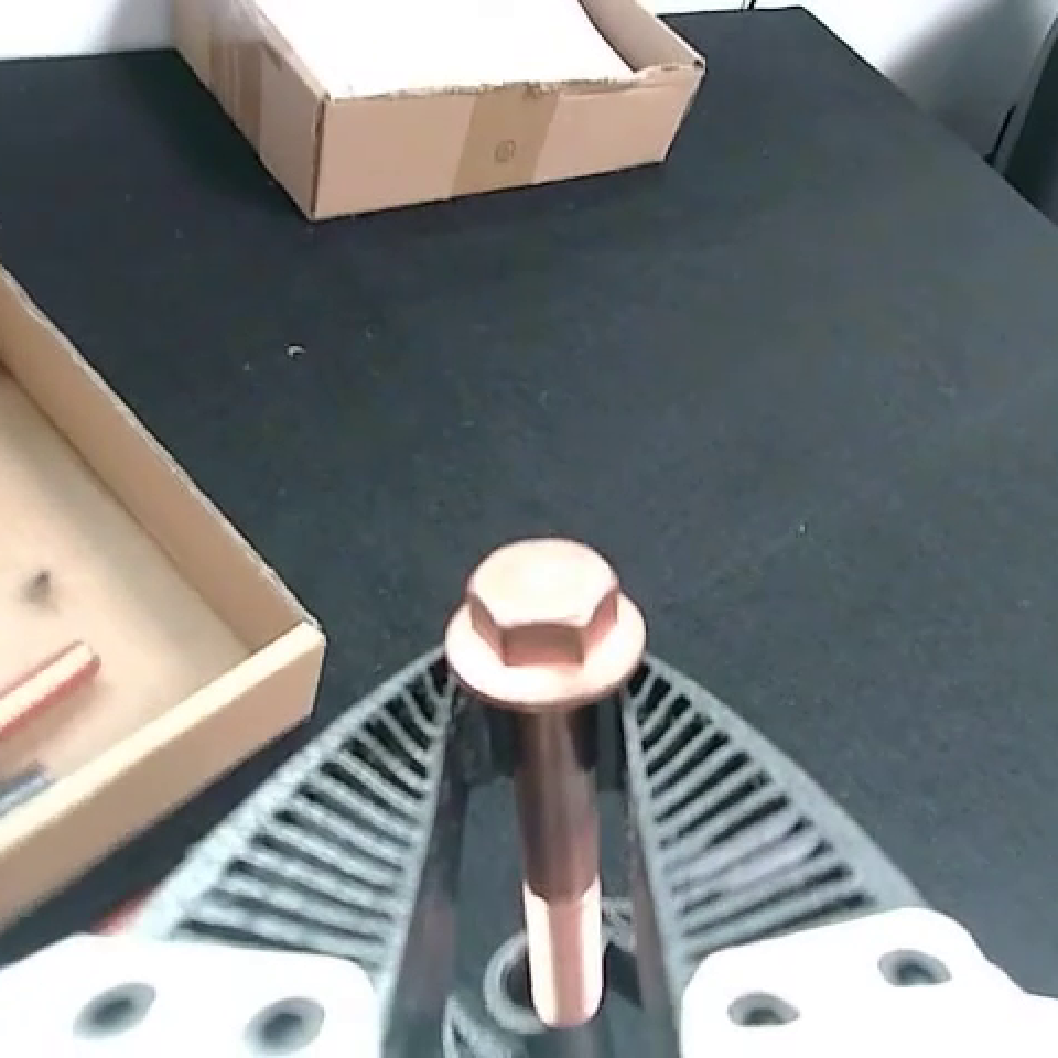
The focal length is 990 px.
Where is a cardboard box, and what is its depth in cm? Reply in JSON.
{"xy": [402, 148], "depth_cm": 36.8}
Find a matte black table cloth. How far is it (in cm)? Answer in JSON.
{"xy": [922, 494], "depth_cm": 36.7}
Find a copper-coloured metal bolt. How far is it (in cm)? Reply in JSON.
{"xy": [545, 640], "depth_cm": 10.9}
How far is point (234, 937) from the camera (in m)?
0.08
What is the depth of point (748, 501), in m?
0.34
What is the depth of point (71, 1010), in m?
0.07
